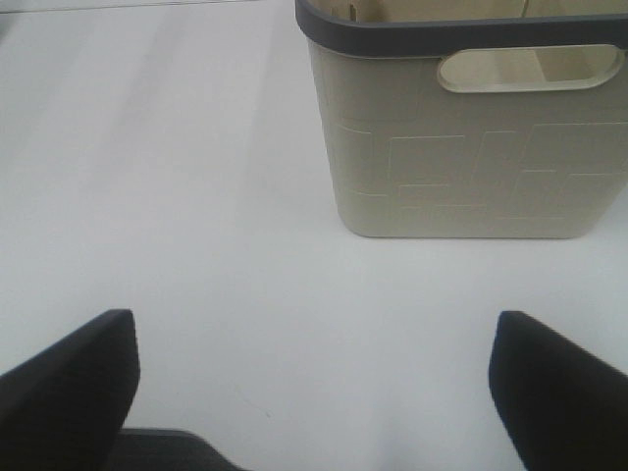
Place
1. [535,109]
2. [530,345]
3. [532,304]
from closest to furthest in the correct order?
[530,345] < [535,109] < [532,304]

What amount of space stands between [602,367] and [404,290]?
0.240 metres

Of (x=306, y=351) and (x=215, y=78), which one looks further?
(x=215, y=78)

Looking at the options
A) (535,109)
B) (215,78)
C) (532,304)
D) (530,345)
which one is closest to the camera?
(530,345)

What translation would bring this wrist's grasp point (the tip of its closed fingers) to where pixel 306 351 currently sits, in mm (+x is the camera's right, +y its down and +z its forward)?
(-5, 53, 189)

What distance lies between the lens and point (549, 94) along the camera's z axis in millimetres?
220

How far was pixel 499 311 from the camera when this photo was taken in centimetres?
31.5

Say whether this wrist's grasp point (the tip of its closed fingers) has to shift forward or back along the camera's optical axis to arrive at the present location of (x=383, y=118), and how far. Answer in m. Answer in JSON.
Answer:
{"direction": "forward", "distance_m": 0.119}

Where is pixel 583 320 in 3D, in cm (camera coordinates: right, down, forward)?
(16.6, 6.3, 30.6)

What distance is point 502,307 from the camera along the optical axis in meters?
0.316

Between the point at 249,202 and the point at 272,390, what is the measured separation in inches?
5.88

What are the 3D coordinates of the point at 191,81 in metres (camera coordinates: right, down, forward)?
(-0.121, -0.135, 0.487)

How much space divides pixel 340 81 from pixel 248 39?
335 millimetres

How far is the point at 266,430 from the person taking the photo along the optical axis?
0.931ft

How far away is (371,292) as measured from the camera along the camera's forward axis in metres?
0.330

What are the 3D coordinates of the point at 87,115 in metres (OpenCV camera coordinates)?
(-0.215, -0.098, 0.469)

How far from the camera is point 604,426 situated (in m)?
0.079

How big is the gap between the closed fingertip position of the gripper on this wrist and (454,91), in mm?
147

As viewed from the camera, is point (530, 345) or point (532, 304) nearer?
point (530, 345)

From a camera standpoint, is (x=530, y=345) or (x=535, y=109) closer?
(x=530, y=345)

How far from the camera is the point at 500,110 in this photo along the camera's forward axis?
23.1 cm

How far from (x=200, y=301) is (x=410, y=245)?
15.2 cm

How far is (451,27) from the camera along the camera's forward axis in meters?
0.188

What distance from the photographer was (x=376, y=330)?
31.4 centimetres

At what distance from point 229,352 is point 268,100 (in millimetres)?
245

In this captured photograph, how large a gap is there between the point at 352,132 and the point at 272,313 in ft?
0.458

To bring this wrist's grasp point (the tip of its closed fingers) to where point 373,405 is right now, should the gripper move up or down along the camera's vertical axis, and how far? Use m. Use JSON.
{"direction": "down", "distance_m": 0.077}
